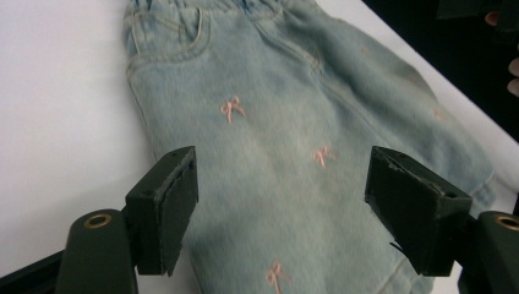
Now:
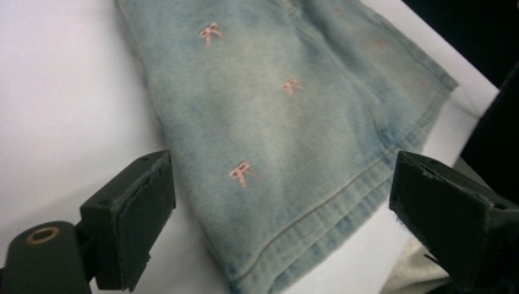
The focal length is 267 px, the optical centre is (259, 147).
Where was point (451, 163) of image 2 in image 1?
hidden
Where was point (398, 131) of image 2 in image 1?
hidden
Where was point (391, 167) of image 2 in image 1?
hidden
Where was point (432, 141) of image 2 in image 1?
hidden
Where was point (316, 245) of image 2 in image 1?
out of view
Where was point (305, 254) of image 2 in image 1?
out of view
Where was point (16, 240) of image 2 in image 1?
on the gripper
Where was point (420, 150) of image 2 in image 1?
hidden
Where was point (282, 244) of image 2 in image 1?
out of view
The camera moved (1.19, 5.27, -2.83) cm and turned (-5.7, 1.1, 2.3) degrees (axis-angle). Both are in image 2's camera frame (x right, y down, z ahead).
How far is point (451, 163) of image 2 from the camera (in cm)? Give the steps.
Same point in image 1: hidden, so can't triangulate
Depth ≈ 29.3 cm
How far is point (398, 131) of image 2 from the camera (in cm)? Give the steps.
Same point in image 1: hidden, so can't triangulate
Depth ≈ 25.9 cm
